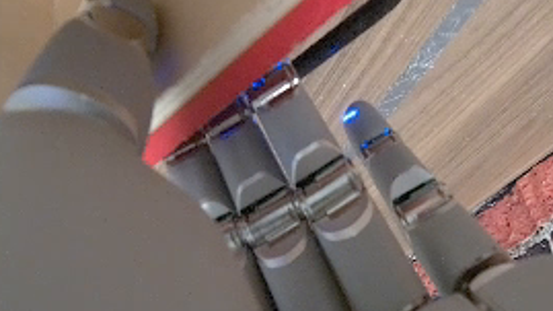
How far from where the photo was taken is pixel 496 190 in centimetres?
53.0

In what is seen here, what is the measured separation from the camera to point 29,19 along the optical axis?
15.6cm

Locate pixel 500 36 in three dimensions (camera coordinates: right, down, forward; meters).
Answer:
(0.148, -0.070, 0.301)

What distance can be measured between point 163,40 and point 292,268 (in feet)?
0.198

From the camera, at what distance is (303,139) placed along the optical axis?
11.8 cm

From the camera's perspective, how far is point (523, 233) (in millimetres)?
505

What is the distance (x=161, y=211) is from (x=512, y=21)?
0.299 metres

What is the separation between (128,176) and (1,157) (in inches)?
0.52

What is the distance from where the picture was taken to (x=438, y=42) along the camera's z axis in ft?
0.962

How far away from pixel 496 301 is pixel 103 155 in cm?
6.5

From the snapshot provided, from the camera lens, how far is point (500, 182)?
0.511 m

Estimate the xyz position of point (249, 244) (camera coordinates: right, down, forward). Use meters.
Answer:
(-0.006, 0.022, 0.118)

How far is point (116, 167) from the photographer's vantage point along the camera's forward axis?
0.059 meters

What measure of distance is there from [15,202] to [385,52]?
0.265m

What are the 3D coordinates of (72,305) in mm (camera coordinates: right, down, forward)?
(-20, 14, 47)

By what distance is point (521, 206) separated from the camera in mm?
511

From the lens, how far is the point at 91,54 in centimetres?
9.0
